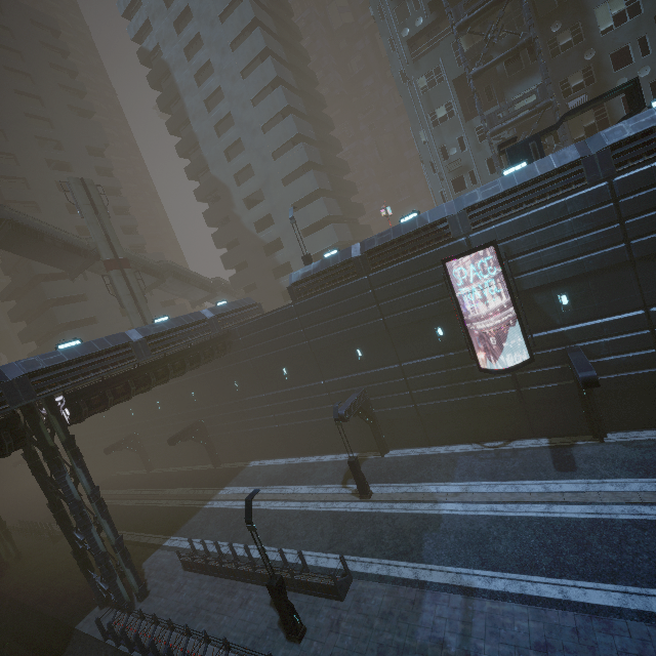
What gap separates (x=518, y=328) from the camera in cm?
1748

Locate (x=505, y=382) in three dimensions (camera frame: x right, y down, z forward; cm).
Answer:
(990, 305, 1827)

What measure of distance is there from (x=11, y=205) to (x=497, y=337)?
53025 mm

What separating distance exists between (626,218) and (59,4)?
109675 millimetres

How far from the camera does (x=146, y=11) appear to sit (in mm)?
39094

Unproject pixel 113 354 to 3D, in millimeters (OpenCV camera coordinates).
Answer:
(-12286, 1495, 18766)

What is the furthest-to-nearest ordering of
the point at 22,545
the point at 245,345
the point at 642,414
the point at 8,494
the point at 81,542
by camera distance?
the point at 8,494 > the point at 22,545 > the point at 245,345 > the point at 81,542 > the point at 642,414

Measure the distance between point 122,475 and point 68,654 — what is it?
2671 centimetres

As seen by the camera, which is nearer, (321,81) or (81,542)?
(81,542)

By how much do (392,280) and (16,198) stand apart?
4658 centimetres

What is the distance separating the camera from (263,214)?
3928cm

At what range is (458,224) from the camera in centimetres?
1756

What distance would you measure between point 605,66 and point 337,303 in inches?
1004

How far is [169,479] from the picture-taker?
110 feet

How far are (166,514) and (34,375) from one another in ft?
54.1

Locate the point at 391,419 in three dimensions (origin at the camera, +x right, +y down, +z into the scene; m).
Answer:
(4.29, 6.24, 22.31)

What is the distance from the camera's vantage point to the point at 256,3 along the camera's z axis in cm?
3550

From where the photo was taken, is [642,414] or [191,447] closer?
[642,414]

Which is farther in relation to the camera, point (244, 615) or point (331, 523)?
point (331, 523)

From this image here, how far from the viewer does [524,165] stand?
16.9 meters

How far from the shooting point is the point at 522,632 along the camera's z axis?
10.0 metres

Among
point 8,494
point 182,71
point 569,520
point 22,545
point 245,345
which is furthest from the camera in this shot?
point 8,494

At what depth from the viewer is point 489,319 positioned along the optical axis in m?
18.0
